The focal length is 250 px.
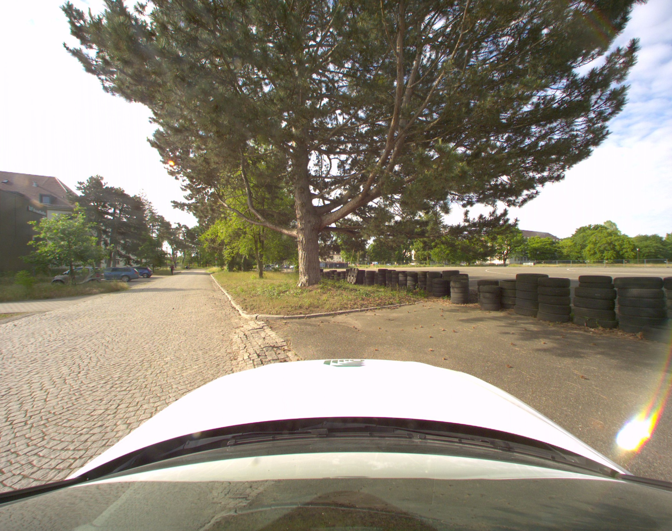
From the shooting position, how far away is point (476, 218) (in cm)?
1152

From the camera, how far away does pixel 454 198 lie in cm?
577

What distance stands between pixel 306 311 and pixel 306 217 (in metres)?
4.92

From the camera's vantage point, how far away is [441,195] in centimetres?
566

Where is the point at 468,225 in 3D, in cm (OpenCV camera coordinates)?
(591, -174, 1161)

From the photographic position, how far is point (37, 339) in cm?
530

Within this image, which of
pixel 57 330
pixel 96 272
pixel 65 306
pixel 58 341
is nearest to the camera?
pixel 58 341

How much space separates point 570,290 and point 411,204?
5065 millimetres

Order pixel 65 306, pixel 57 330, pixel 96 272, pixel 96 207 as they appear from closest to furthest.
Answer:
pixel 57 330, pixel 65 306, pixel 96 272, pixel 96 207

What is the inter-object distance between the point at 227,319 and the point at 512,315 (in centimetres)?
811

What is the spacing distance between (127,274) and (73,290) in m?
14.1

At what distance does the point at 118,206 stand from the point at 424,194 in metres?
61.1

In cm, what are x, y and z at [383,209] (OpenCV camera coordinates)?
(121, -154, 718)

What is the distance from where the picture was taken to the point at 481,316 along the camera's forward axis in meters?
6.89

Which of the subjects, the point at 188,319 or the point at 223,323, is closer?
the point at 223,323

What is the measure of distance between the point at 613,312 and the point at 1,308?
1984cm

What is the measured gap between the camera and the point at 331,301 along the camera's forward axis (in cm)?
849

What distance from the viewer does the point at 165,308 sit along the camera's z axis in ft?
29.6

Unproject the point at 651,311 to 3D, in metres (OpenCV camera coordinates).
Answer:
(6.21, 0.94, 5.02)

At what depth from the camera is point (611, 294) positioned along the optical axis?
18.3ft

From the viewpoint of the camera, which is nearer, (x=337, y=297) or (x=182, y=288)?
(x=337, y=297)

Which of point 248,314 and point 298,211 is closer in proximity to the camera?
point 248,314

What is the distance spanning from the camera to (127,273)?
2573 centimetres
